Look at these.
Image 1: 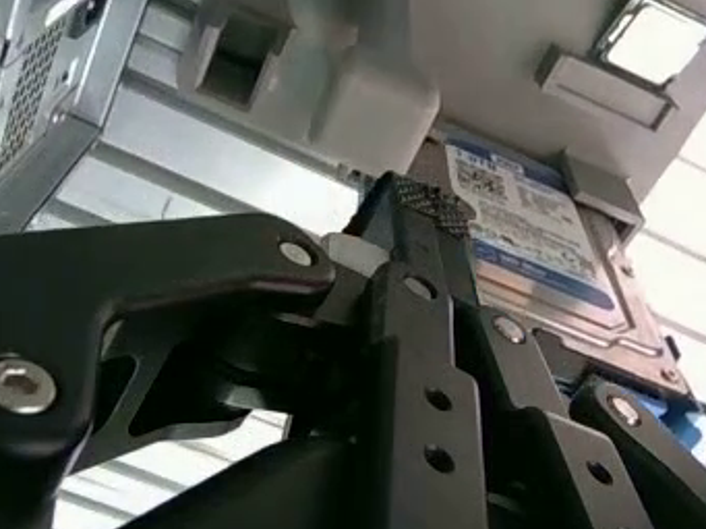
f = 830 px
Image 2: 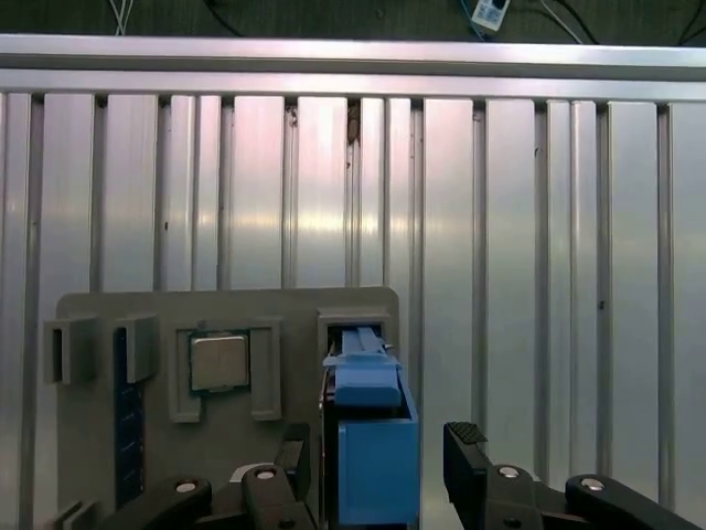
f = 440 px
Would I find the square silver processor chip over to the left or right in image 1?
right
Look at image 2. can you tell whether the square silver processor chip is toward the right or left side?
left
